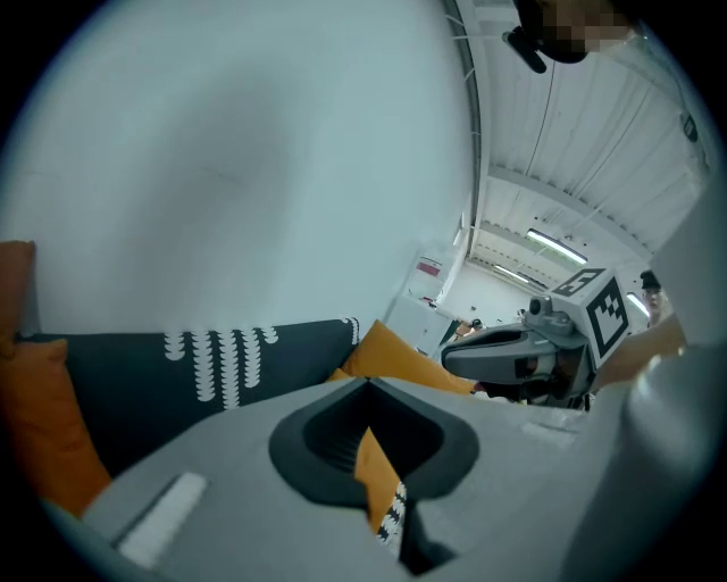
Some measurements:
What is the depth value of the spot at column 487, row 230? Use meters. Approximately 3.18 meters.
Along the viewing direction, how far away is the spot at column 489, row 199? Use meters. Approximately 2.36 meters.
If you measured straight from the spot at column 397, row 288 to the spot at column 446, row 149 with a ruler, what would you get? Use meters. Approximately 1.12 meters.
Checking: how far is the spot at column 332, row 244 from my camera right now? Use meters. Approximately 0.58 meters.
Quick one: depth of the spot at column 446, row 149? Use meters. Approximately 0.98 meters.
Checking: how far is the spot at column 502, row 224 from the spot at column 487, row 230? Use meters. Approximately 0.36 meters.
Tell me how far into the scene the spot at column 285, row 306 sits, measured from the camera. Use meters. Approximately 0.53 meters.
What's the range from the camera to the spot at column 502, row 224? Use meters. Approximately 2.85 meters.
